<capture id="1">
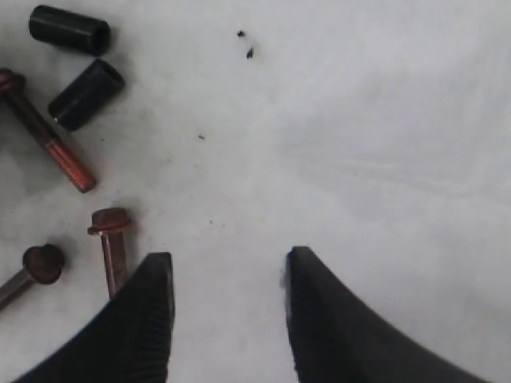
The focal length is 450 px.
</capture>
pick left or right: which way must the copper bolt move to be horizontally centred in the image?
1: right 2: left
1: right
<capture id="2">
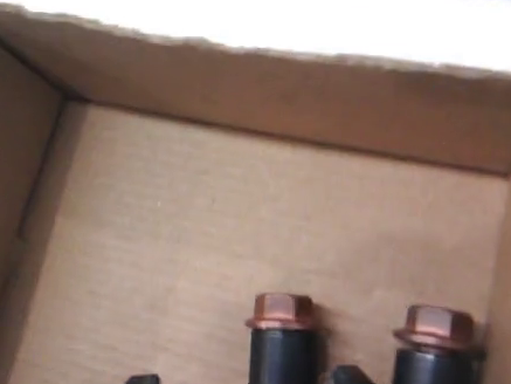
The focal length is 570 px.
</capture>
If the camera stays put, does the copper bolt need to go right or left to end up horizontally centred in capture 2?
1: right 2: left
2: left
